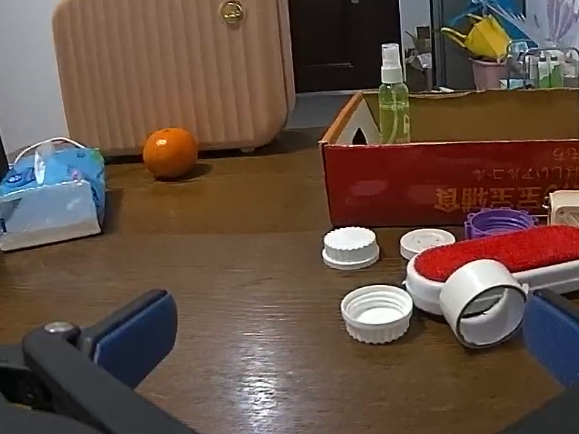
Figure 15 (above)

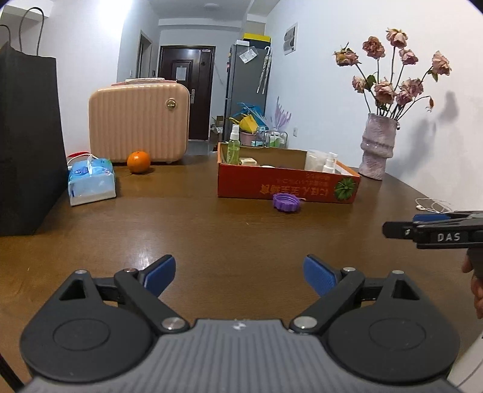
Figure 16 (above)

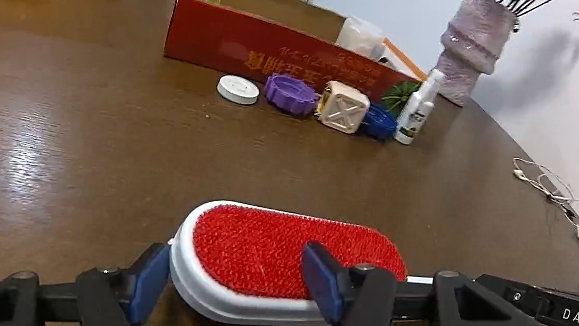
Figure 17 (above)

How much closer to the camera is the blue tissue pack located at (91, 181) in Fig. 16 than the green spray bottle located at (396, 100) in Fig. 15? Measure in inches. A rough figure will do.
8 inches
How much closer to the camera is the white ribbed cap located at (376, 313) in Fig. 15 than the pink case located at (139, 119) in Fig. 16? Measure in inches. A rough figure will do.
10 inches
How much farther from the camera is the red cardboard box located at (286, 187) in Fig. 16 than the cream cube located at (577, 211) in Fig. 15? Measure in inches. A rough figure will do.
4 inches
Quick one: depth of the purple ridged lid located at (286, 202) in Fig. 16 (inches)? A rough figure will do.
17 inches
